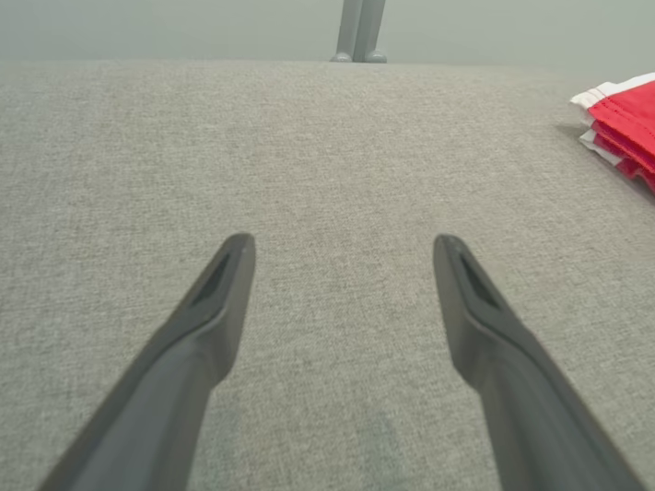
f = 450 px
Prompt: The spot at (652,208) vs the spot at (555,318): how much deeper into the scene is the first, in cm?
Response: 6.5

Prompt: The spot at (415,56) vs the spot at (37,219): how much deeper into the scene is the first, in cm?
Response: 53.2

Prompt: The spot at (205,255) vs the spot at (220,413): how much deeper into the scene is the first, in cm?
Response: 3.7

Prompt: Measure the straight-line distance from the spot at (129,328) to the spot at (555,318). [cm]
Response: 15.4

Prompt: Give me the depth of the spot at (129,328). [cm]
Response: 14.4

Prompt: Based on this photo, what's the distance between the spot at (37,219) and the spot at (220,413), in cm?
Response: 10.5

